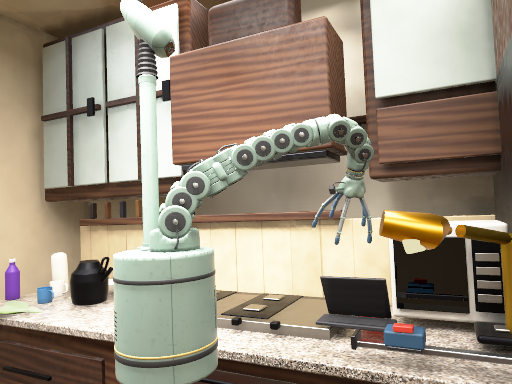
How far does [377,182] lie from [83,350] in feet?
6.14

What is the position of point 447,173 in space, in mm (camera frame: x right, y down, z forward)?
(909, -88, 1850)

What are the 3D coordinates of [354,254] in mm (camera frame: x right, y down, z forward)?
(524, 333, 2074)

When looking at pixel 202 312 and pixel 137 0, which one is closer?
pixel 202 312

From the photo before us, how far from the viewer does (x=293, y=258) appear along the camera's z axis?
2226mm

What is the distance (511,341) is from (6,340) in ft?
7.79

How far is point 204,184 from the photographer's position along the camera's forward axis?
3.740ft

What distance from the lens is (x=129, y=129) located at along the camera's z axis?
2674 millimetres

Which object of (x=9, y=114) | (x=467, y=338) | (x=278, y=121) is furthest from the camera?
(x=9, y=114)

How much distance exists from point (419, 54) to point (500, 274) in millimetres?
1056

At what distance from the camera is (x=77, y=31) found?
10.771 ft

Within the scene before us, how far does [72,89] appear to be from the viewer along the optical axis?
9.639 ft

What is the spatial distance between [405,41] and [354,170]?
3.313ft

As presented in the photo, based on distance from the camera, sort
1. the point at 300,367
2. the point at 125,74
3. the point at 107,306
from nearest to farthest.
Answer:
1. the point at 300,367
2. the point at 107,306
3. the point at 125,74

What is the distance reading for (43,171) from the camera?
3194 mm

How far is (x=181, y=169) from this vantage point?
2479 millimetres

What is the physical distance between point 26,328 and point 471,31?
257.8 centimetres

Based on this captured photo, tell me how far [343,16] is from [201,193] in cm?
197.5

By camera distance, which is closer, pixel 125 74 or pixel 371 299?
pixel 371 299

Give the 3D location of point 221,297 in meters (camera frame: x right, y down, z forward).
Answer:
(-0.187, 0.571, 2.109)

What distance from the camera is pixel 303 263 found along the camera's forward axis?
7.215 ft

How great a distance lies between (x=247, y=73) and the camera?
6.796ft

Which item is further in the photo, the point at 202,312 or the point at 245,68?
the point at 245,68
